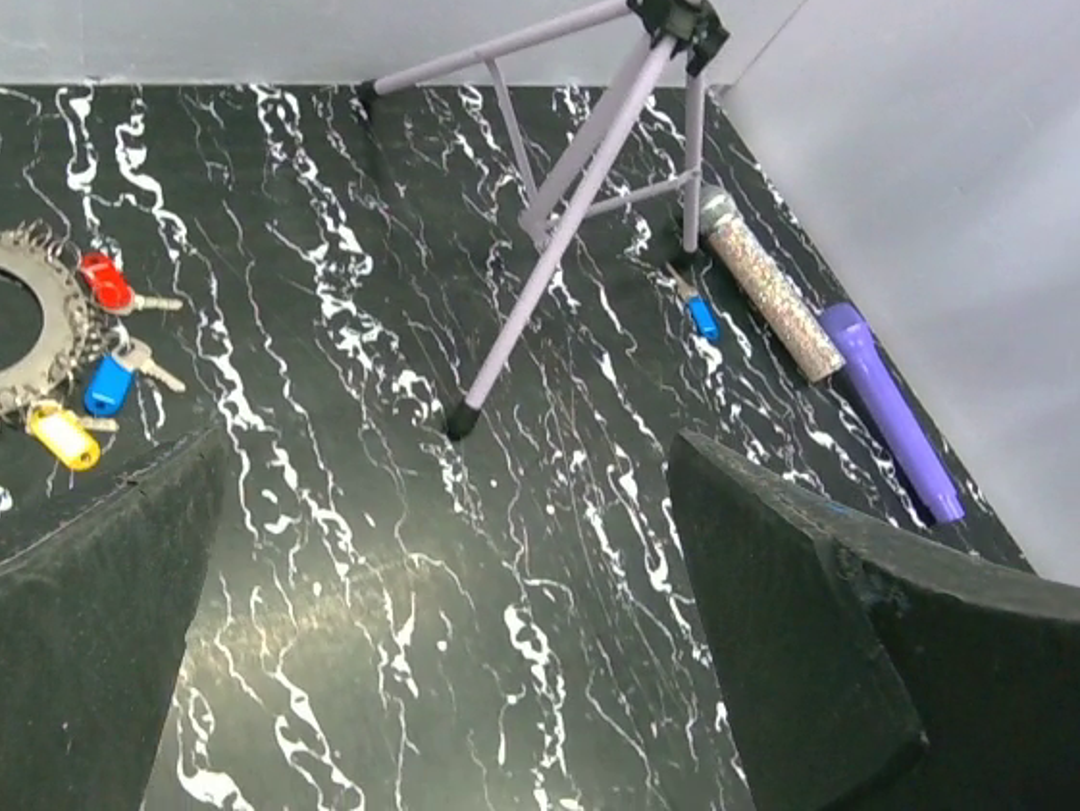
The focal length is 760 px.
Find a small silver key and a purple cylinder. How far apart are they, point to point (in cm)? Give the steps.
Small silver key: at (133, 357), depth ≈ 51.1 cm
Purple cylinder: at (844, 324), depth ≈ 76.4 cm
Difference in the image plane ≈ 61.5 cm
Depth difference = 76.4 − 51.1 = 25.3 cm
Distance = √(difference in the image plane² + depth difference²) = √(61.5² + 25.3²) = 66.5 cm
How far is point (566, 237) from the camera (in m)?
0.522
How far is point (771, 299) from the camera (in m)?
0.763
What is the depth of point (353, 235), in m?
0.638
